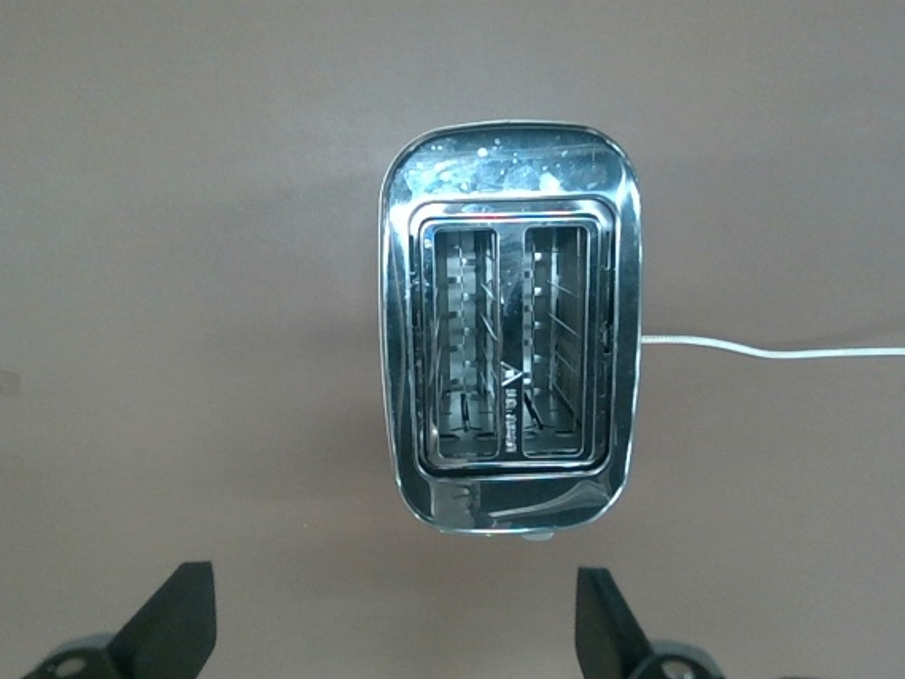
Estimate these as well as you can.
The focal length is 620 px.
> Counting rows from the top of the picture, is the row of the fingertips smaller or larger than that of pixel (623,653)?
The row number is smaller for the fingertips.
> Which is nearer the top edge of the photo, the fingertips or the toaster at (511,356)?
The toaster at (511,356) is nearer the top of the photo than the fingertips.
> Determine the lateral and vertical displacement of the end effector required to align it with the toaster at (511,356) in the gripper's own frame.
It's 5.5 centimeters to the right and 3.6 centimeters up in the gripper's frame.
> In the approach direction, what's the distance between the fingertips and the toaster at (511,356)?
The toaster at (511,356) is 21.0 centimeters ahead.
